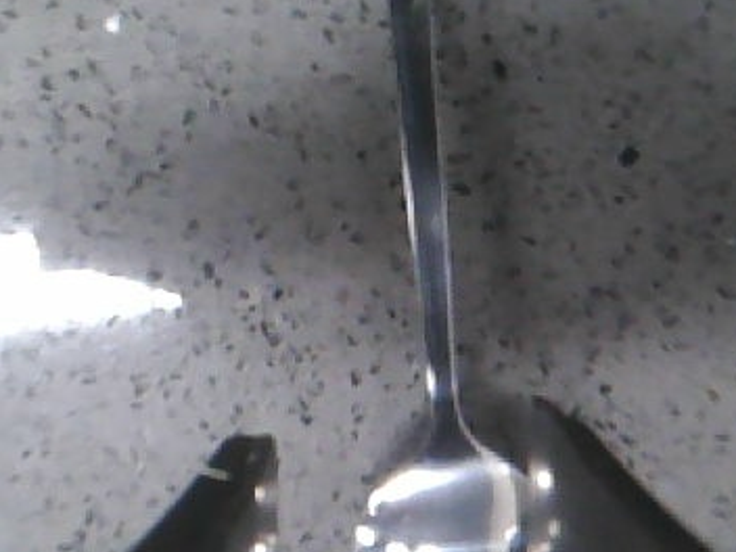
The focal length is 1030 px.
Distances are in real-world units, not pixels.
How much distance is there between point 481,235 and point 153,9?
66mm

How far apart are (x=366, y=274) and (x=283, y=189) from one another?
2.1cm

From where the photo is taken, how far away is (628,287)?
18.1 cm

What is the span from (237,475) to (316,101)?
83 mm

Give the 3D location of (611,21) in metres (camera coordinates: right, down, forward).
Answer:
(0.040, -0.042, 0.169)

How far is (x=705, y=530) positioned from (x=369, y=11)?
11.3 centimetres

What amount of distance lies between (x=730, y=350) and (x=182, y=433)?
9.8 cm

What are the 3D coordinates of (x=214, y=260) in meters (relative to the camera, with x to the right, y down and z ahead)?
(-0.026, -0.003, 0.174)

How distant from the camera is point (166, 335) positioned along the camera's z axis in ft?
0.580

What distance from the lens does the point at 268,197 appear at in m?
0.172

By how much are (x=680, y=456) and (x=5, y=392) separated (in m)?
0.120

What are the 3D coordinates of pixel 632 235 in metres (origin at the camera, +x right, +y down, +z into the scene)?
(0.046, -0.007, 0.178)

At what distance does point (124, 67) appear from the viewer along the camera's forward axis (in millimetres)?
165

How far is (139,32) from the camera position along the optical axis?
0.537 ft

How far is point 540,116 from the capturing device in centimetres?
17.2

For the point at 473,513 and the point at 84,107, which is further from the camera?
the point at 473,513

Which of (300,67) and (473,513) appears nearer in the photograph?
(300,67)

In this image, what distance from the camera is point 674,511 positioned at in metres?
0.192

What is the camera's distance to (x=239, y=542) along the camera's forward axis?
91 mm

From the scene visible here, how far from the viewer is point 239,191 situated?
0.171 meters
